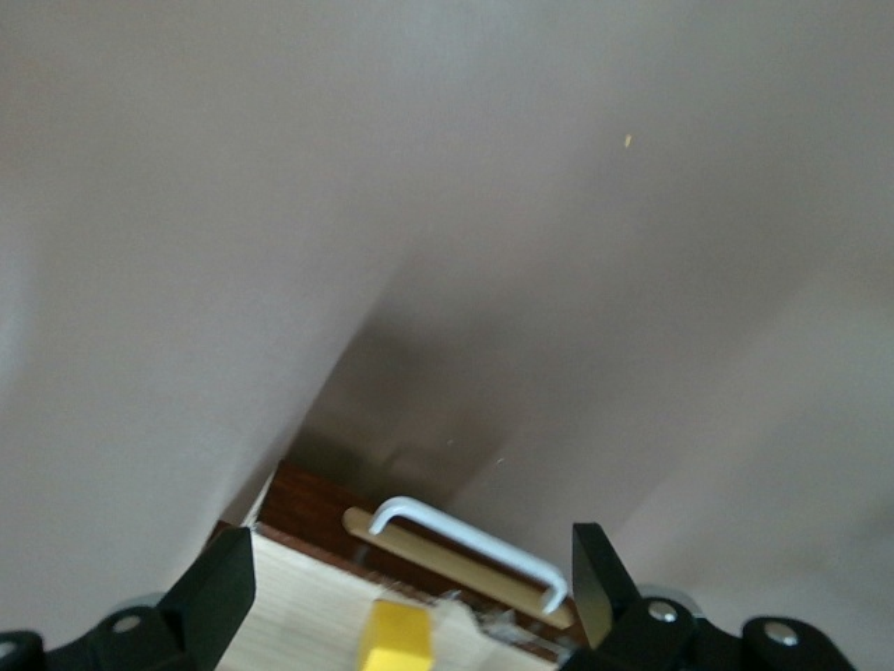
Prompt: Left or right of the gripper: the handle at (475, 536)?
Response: Right

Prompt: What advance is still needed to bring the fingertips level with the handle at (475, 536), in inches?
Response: 9.1 inches

